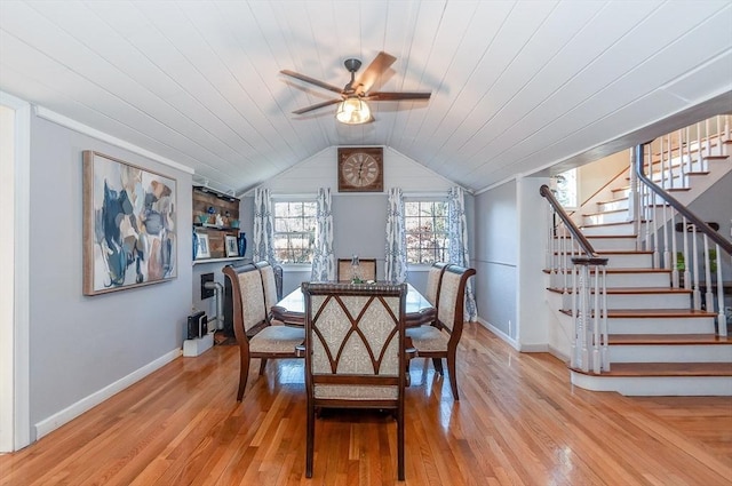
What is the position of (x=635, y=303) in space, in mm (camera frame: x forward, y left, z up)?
(3742, -2641, -594)

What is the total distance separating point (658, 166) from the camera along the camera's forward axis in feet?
16.7

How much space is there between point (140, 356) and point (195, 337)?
2.49 feet

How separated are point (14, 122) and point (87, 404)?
1886 mm

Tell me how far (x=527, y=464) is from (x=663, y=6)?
2213 mm

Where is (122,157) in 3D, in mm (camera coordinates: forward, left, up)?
(3078, 1960, 692)

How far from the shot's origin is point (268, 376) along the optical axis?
3.43m

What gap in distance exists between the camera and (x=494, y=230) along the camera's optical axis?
16.7 feet

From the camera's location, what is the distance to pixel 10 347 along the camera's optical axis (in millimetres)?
2162

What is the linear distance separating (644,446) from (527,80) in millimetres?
2297

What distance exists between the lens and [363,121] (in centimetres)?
271

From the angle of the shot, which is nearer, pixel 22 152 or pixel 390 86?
pixel 22 152

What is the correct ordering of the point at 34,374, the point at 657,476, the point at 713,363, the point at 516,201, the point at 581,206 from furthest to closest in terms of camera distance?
the point at 581,206, the point at 516,201, the point at 713,363, the point at 34,374, the point at 657,476

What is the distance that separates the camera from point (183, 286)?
4094mm

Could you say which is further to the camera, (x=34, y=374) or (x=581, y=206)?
(x=581, y=206)

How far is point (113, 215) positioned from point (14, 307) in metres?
0.93

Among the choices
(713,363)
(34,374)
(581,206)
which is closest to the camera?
(34,374)

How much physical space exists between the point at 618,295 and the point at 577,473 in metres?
2.37

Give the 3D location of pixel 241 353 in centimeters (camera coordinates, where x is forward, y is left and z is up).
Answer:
(293, 95, -85)

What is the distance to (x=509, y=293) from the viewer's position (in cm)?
459

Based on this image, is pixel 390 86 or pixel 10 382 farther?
pixel 390 86

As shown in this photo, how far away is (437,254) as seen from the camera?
20.0 feet

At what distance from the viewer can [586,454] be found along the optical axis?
6.91 ft
